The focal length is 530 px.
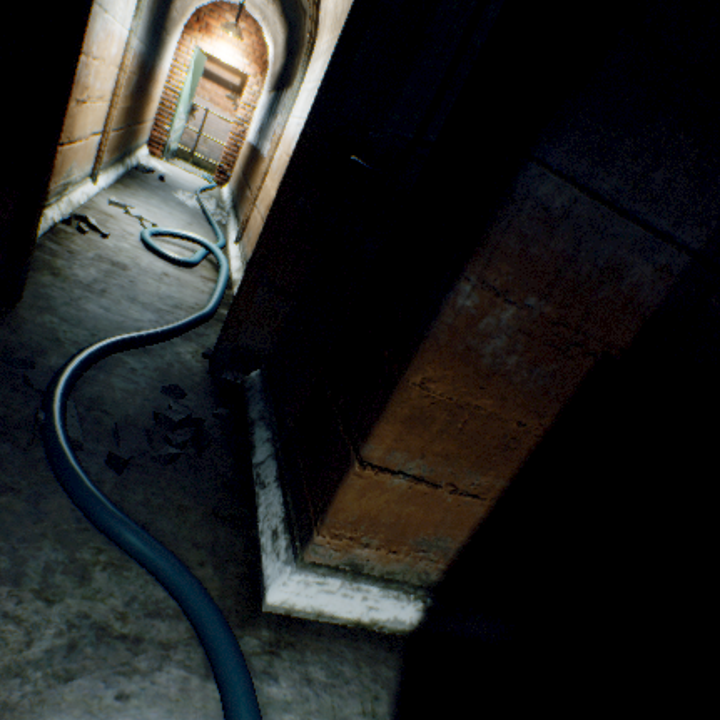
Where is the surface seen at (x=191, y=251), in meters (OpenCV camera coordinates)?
(-1.78, -1.12, 5.58)

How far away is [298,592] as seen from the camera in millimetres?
1800

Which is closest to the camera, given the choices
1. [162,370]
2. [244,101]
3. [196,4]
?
[162,370]

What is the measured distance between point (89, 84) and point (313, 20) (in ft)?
8.18

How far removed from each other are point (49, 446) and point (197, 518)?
1.99ft

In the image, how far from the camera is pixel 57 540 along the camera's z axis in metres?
1.60

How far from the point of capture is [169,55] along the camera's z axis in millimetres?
9497

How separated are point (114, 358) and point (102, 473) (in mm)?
1011

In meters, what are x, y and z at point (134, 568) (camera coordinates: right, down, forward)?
(-0.74, 0.69, 1.65)

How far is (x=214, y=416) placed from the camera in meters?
2.76

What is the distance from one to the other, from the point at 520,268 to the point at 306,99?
173 inches

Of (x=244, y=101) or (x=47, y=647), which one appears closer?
(x=47, y=647)

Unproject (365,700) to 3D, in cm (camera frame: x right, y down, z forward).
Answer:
(1, 109, 163)

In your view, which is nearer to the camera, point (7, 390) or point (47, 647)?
point (47, 647)

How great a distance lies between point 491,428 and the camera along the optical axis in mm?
1779

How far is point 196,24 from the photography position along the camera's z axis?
1005cm

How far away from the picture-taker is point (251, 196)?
6832 millimetres

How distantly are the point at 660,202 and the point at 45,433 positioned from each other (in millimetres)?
2157

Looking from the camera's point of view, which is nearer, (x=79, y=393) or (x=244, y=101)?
(x=79, y=393)

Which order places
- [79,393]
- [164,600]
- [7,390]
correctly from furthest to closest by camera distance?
[79,393]
[7,390]
[164,600]

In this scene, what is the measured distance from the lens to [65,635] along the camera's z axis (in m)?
1.34

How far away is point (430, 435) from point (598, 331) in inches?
23.8

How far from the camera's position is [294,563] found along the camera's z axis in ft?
6.03
